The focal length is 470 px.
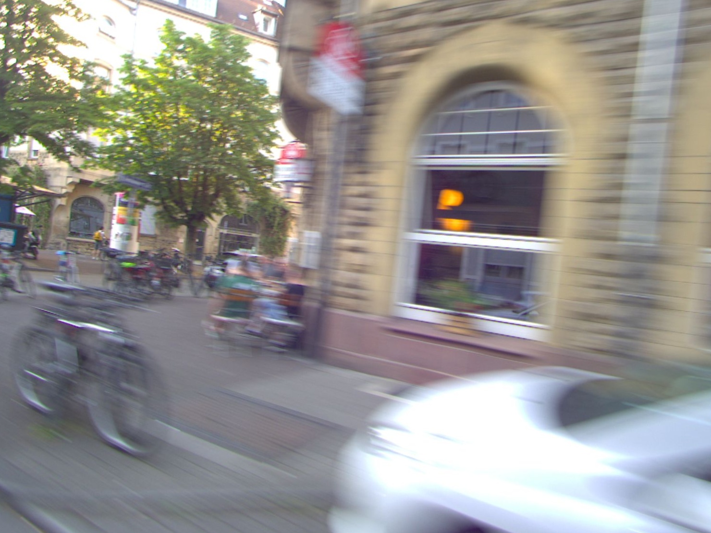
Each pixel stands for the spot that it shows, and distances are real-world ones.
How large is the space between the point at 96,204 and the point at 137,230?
11837 millimetres

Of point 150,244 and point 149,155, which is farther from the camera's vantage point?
point 150,244

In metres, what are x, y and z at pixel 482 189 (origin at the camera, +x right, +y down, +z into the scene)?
(2.83, -1.64, 10.57)

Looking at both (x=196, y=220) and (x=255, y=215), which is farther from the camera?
(x=255, y=215)

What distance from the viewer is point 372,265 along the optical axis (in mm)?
6116

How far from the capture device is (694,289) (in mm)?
4413

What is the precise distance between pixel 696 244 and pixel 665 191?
56 cm

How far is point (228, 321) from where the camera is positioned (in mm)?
6427

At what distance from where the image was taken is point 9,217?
18875mm

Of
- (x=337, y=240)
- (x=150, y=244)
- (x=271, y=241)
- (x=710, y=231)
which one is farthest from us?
(x=271, y=241)

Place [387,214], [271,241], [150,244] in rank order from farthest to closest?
1. [271,241]
2. [150,244]
3. [387,214]

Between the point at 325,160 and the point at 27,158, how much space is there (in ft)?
101

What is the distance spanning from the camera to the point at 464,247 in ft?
19.4

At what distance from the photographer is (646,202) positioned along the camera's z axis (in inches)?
178

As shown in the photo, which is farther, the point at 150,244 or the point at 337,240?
the point at 150,244

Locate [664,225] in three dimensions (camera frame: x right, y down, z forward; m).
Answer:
(2.97, -0.37, 4.55)

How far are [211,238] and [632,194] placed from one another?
3041cm

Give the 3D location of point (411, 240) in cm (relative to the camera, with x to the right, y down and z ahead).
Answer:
(74, -33, 627)

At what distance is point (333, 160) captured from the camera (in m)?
6.77

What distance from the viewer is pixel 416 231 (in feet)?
21.8

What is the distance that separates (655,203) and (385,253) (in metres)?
2.95

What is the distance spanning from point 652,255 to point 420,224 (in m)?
2.82

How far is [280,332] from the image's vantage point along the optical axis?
7.13 m
